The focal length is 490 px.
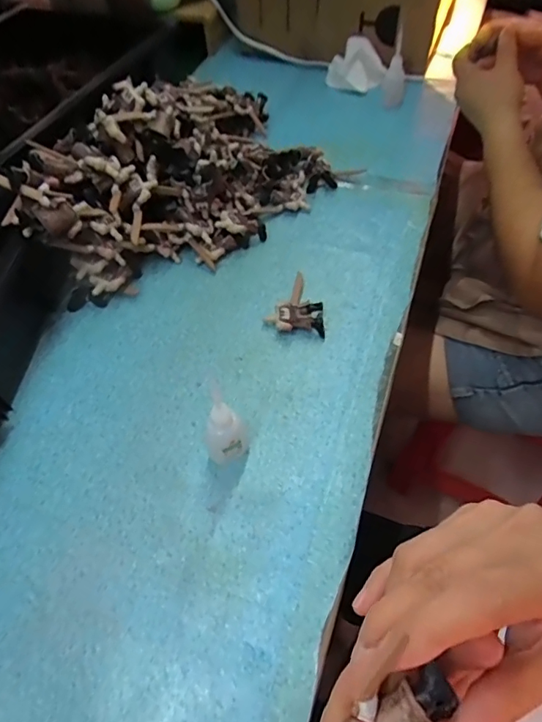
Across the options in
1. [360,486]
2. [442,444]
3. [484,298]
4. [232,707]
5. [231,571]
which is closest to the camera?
[232,707]

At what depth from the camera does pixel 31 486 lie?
401mm

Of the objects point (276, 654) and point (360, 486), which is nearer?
point (276, 654)

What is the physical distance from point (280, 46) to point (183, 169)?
410mm

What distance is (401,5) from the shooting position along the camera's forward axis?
65.8 cm

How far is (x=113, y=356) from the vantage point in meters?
0.48

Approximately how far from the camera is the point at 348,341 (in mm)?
483

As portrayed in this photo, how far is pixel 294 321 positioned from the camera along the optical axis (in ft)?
1.58

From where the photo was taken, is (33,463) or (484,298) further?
(484,298)

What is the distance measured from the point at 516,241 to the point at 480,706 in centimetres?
56.2

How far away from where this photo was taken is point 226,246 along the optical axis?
0.55 meters

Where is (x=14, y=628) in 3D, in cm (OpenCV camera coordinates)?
(-17.8, 18.5, 34.0)

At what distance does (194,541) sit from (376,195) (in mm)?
450

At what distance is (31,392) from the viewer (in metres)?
0.46

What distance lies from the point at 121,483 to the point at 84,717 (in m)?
0.15

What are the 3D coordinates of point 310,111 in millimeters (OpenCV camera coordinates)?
(70, -444, 873)

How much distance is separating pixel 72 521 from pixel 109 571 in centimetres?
5.2

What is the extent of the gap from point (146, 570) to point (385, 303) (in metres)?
0.34

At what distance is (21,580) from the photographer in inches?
14.07

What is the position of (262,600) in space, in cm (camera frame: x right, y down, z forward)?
(-0.6, 16.8, 34.5)

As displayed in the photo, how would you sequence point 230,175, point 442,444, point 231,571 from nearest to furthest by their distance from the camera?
point 231,571, point 230,175, point 442,444

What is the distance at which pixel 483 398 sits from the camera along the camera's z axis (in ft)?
2.31

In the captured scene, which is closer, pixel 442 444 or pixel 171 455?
pixel 171 455
